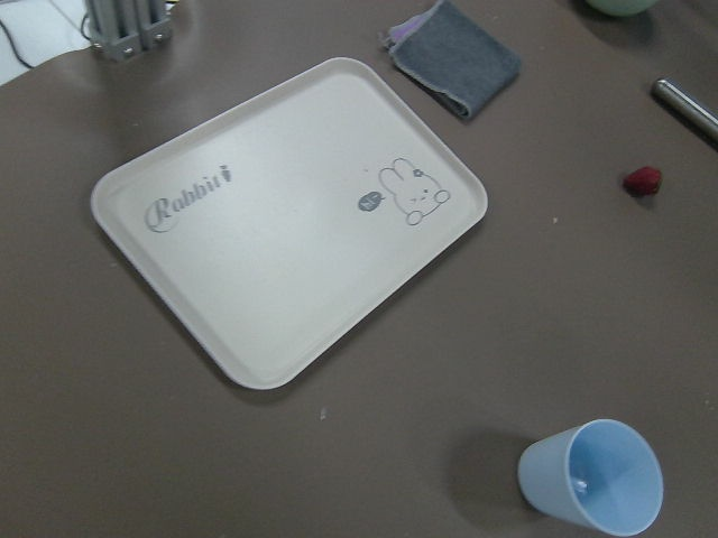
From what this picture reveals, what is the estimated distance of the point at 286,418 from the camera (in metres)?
0.397

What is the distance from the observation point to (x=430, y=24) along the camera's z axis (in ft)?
1.927

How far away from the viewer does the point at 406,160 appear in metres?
0.516

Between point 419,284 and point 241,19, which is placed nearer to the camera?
point 419,284

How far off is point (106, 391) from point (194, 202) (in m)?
0.166

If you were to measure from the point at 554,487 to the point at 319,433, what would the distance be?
174 mm

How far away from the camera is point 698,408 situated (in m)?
0.497

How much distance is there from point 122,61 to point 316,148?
7.53 inches

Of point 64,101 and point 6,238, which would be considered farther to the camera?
point 64,101

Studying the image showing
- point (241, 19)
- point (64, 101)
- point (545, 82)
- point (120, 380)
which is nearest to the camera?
point (120, 380)

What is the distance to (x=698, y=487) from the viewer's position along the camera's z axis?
0.465m

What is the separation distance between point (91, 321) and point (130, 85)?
22.0 cm

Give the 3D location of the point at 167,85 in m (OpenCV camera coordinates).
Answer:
(-0.176, -0.171, 0.479)

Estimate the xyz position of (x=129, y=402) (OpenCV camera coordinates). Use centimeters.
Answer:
(-16.5, 9.4, 37.3)

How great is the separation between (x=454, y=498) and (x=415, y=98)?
39.0 centimetres

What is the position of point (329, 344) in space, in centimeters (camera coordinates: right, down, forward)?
(-2.4, 5.9, 42.1)

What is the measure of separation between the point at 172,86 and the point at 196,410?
11.57 inches

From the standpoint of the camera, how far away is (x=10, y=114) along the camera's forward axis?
1.409ft

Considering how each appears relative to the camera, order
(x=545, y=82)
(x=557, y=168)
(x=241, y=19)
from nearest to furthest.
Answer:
1. (x=241, y=19)
2. (x=557, y=168)
3. (x=545, y=82)

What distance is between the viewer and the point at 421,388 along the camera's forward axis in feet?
1.422

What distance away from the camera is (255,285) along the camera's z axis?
16.86 inches

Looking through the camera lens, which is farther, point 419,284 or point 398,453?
point 419,284

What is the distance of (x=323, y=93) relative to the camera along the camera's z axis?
0.521m
